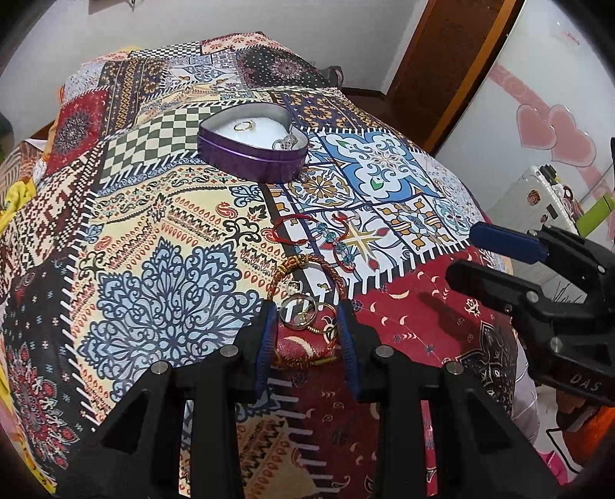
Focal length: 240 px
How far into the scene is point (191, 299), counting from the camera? Depth: 125 mm.
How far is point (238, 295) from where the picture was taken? Depth: 131 mm.
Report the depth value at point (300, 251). Point (300, 251) sits about 156 mm away.
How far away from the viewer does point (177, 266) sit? Point (177, 266) sits about 134 mm away.
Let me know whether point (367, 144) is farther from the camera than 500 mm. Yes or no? no
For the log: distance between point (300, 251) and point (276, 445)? Just about 119 mm.
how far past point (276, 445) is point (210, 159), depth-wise My estimate is 100 mm.
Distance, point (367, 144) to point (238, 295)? That's roughly 242 mm.
